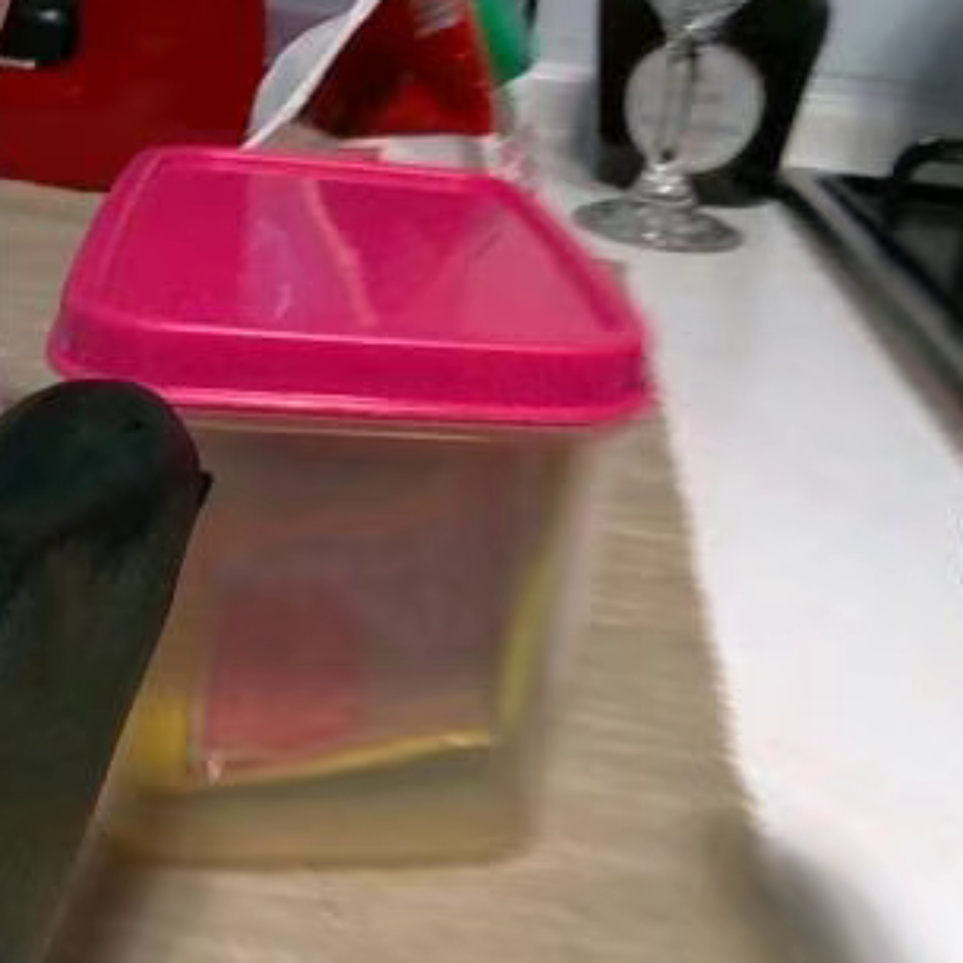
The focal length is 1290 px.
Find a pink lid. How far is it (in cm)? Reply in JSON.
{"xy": [191, 301], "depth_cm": 12.7}
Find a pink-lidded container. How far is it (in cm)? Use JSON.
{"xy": [402, 367], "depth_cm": 12.2}
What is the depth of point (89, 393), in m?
0.093
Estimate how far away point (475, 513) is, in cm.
13.3
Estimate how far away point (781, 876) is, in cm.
15.2
